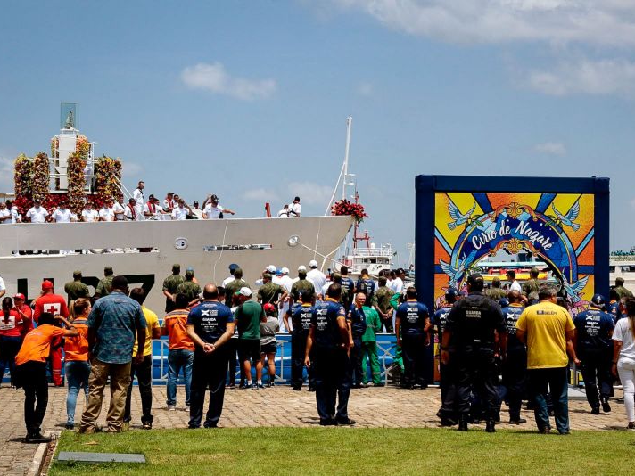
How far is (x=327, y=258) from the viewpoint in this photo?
96.5 ft

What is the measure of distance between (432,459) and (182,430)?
3476mm

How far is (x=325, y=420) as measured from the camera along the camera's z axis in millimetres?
11953

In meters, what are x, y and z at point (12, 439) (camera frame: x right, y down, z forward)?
(-3.45, 2.27, 10.93)

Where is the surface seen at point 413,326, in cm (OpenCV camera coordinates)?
(162, 150, 1635)

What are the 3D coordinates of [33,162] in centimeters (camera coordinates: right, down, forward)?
(-866, -230, 2949)

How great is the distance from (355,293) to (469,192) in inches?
128

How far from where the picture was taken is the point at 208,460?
9116 millimetres

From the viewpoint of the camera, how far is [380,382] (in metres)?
17.5

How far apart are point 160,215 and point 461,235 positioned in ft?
44.5

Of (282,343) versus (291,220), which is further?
(291,220)

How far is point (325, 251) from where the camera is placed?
1155 inches

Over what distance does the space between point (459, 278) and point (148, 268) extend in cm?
1343

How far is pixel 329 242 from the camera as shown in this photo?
96.1ft

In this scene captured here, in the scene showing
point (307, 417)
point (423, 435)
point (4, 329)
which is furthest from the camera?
point (4, 329)

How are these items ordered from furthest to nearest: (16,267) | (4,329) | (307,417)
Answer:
(16,267) → (4,329) → (307,417)

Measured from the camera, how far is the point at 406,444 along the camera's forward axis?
33.0ft

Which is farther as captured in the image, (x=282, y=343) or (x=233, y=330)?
(x=282, y=343)

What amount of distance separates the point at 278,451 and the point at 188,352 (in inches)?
168

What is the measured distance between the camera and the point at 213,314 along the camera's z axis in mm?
11655

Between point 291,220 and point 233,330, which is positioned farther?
point 291,220

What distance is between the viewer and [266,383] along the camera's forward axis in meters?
17.4

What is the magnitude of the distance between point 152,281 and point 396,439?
1844 centimetres
